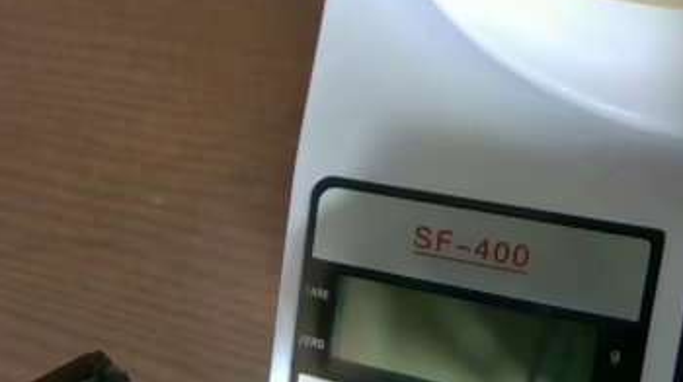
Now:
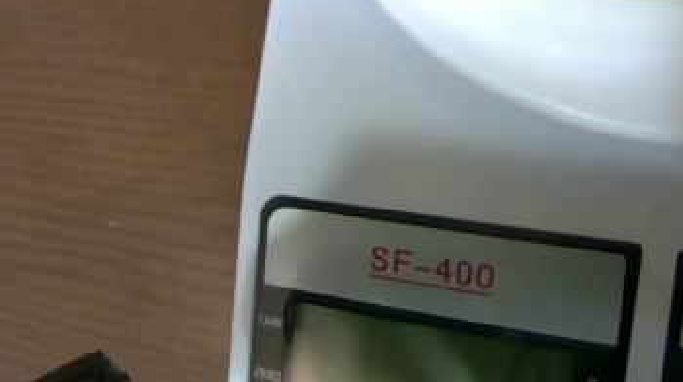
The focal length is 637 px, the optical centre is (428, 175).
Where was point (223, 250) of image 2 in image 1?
[261, 228]
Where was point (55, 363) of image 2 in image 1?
[96, 330]
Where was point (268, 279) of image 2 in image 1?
[316, 254]
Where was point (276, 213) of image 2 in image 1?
[325, 192]
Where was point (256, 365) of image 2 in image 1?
[301, 332]
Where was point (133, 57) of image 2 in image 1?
[181, 43]
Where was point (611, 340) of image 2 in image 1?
[634, 316]
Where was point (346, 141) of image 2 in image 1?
[395, 128]
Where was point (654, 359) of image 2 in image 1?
[672, 334]
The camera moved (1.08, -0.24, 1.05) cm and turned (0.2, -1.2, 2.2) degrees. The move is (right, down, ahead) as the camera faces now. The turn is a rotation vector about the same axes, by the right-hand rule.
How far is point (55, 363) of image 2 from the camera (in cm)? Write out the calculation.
Match in image 1: (96, 330)
Lens distortion: small
Corrected for the turn = (96, 330) rotated by (-0.2, 1.2, -2.2) degrees = (119, 343)
Parallax in x = 119 − 55 = 64 px
Pixels from centre = 119 − 428 = -309 px
Depth = (focal length × move right − pixels from centre × move ahead) ÷ parallax = (637 × 1.08 − (-309) × 1.05) ÷ 64 = (687.96 − (-324.45)) ÷ 64 = 1012.41 ÷ 64 = 15.8 cm
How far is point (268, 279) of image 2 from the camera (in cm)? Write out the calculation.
Match in image 1: (316, 254)
Lens distortion: small
Corrected for the turn = (316, 254) rotated by (-0.2, 1.2, -2.2) degrees = (333, 260)
Parallax in x = 333 − 268 = 65 px
Pixels from centre = 333 − 428 = -95 px
Depth = (focal length × move right − pixels from centre × move ahead) ÷ parallax = (637 × 1.08 − (-95) × 1.05) ÷ 65 = (687.96 − (-99.75)) ÷ 65 = 787.71 ÷ 65 = 12.1 cm
